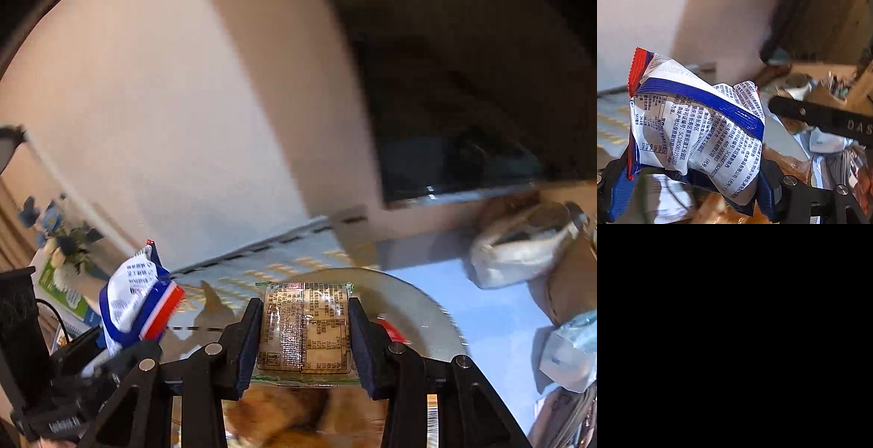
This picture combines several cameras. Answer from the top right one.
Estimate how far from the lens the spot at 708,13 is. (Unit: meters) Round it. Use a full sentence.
The estimated depth of the spot at 708,13 from the camera is 0.26 m.
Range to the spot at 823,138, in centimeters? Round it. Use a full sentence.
The z-distance from the camera to the spot at 823,138 is 41 cm.
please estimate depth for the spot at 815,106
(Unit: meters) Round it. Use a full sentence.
The distance from the camera to the spot at 815,106 is 0.15 m.
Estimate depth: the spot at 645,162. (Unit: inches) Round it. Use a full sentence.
The estimated depth of the spot at 645,162 from the camera is 3 in.
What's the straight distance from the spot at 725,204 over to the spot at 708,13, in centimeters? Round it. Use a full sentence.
As the crow flies, the spot at 725,204 to the spot at 708,13 is 26 cm.
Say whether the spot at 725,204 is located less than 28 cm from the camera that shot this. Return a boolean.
True
